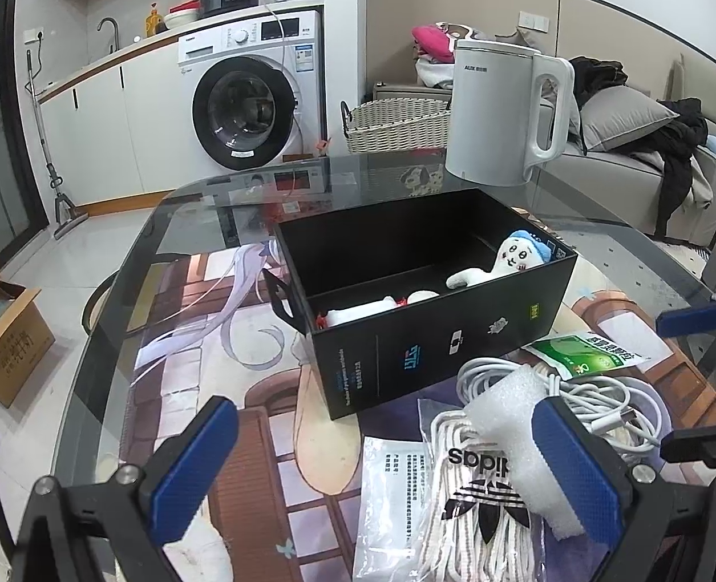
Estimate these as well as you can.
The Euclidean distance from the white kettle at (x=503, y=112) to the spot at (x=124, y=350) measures 54 cm.
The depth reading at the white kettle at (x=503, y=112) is 42 cm.
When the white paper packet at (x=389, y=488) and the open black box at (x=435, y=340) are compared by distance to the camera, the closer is the white paper packet.
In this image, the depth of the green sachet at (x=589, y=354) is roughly 18 cm.
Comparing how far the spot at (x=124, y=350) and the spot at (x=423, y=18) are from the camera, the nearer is the spot at (x=124, y=350).
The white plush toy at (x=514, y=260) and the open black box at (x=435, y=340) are 8 cm apart.
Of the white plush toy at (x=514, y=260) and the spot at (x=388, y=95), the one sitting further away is the spot at (x=388, y=95).
